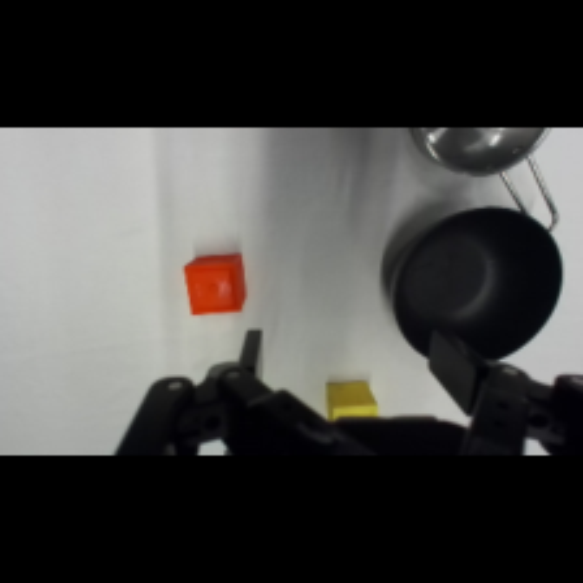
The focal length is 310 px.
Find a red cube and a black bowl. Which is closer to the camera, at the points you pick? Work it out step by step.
Red cube: at (214, 284), depth ≈ 33.3 cm
Black bowl: at (472, 282), depth ≈ 38.4 cm
Depths: 33.3 < 38.4
Answer: red cube
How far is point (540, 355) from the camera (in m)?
0.422
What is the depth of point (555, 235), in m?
0.376
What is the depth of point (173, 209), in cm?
36.0
